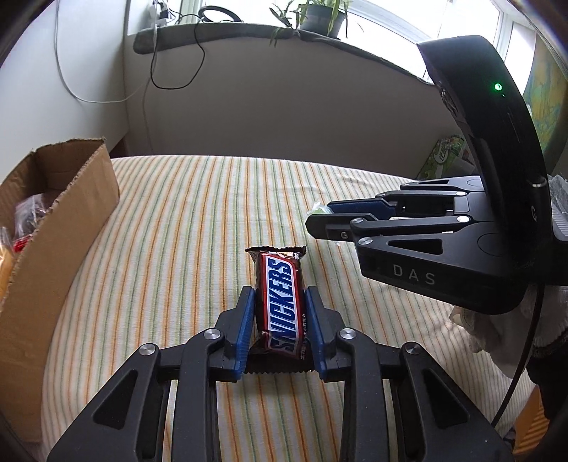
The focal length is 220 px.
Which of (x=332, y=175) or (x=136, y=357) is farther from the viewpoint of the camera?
(x=332, y=175)

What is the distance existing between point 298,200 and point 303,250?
0.083 meters

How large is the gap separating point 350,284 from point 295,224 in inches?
2.72

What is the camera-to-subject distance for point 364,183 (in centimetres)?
25.2

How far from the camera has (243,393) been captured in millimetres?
99

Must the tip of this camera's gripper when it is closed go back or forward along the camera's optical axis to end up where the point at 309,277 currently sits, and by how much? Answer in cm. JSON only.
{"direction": "forward", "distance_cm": 2.8}

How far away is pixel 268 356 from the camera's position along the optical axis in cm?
9.6

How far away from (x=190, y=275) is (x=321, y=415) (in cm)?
12.5

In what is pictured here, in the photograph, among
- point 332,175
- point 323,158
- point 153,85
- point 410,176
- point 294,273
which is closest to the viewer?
point 294,273

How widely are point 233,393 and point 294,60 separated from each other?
63.3 centimetres

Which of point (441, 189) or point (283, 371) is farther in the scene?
point (441, 189)

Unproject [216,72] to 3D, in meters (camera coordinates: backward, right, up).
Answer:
(-0.425, -0.160, 0.419)

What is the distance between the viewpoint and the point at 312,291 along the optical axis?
0.112 meters

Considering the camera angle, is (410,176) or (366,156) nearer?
(366,156)

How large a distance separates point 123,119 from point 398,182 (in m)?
0.697

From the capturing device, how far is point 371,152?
67.2cm

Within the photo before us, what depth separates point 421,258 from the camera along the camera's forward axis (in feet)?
0.227

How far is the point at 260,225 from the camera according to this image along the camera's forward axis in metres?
0.180

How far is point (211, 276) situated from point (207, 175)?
11.5cm

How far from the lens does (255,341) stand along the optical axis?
3.87 inches

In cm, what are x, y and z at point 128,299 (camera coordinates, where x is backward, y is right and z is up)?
(-11.7, -10.2, -4.3)

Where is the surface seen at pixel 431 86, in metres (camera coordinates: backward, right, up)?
(-0.461, 0.503, 0.498)

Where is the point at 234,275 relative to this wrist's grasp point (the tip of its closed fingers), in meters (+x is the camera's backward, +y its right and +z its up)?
(-0.017, -0.031, 0.008)

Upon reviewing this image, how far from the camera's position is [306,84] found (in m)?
0.480

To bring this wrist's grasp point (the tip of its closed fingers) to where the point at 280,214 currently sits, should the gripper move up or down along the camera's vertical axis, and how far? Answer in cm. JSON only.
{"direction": "up", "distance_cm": 5.4}

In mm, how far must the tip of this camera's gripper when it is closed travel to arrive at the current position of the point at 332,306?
44

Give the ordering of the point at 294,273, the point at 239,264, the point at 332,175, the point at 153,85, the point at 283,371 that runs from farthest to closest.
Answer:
the point at 153,85 → the point at 332,175 → the point at 239,264 → the point at 294,273 → the point at 283,371
